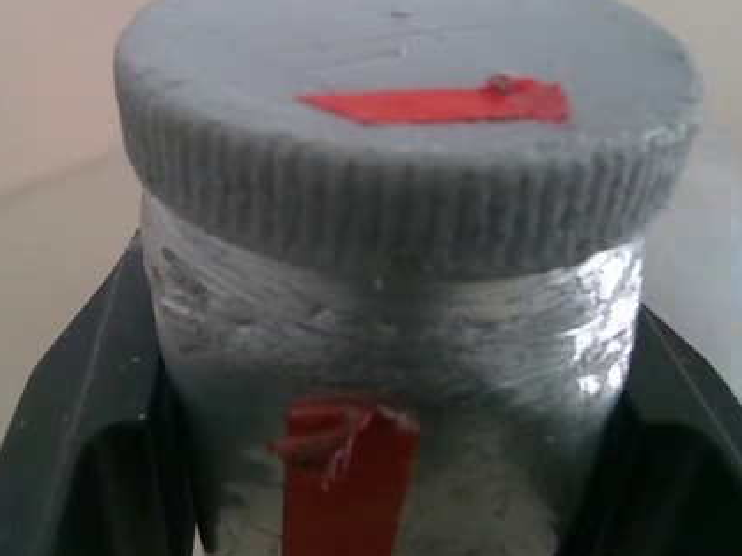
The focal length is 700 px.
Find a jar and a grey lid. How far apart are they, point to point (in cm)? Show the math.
Jar: at (406, 278), depth ≈ 5.2 cm
Grey lid: at (303, 185), depth ≈ 5.1 cm
Difference across the image ≈ 1.0 cm
Depth difference = 5.2 - 5.1 = 0.1 cm
Total distance = sqrt(difference across the image^2 + depth difference^2) = sqrt(1.0^2 + 0.1^2) = 1.0 cm
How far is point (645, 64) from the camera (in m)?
0.060
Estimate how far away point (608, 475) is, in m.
0.064
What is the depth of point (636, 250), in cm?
5.9
